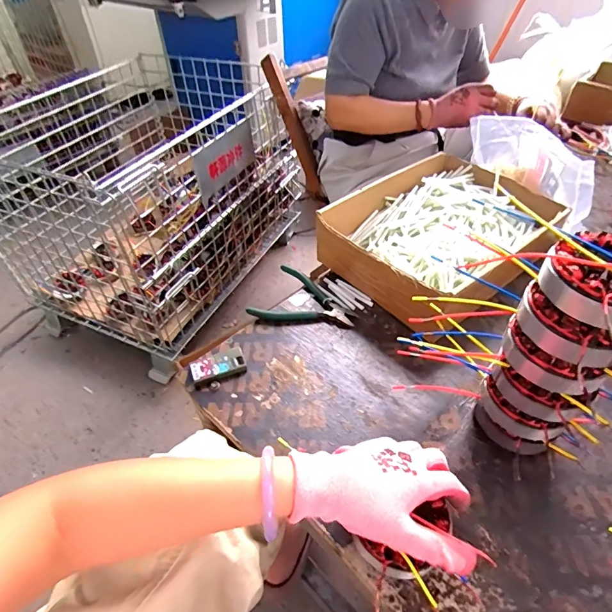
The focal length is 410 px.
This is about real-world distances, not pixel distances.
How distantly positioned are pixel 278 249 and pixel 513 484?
1237 mm

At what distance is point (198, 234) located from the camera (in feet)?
3.396

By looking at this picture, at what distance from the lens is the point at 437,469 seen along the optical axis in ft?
1.190

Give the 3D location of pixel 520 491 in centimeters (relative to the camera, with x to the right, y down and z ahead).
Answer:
(21.5, 18.7, 41.1)

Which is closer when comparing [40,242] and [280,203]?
[40,242]

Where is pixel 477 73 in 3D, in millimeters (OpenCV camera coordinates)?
(440, -593, 1046)

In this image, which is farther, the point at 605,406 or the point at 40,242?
the point at 40,242

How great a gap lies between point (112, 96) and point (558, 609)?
5.357 feet

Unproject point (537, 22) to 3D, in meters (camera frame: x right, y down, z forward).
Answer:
(0.742, -0.908, 1.311)

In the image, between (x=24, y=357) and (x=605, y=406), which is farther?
(x=24, y=357)

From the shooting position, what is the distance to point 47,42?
2.201 metres

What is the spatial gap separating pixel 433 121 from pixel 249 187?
1.769 ft

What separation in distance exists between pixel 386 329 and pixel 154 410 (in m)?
0.804

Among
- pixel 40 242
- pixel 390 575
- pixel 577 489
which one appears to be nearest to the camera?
pixel 390 575

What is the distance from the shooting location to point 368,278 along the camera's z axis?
587mm

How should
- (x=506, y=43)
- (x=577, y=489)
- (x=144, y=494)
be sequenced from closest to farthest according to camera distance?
(x=144, y=494)
(x=577, y=489)
(x=506, y=43)

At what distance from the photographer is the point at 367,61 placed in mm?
870

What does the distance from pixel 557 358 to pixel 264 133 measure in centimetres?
107.7

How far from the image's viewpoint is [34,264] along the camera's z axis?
1223 millimetres

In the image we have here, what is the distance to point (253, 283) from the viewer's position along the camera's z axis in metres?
1.451

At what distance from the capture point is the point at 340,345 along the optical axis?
0.545 metres

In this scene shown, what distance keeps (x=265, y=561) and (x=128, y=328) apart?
803mm

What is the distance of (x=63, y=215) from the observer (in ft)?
3.791
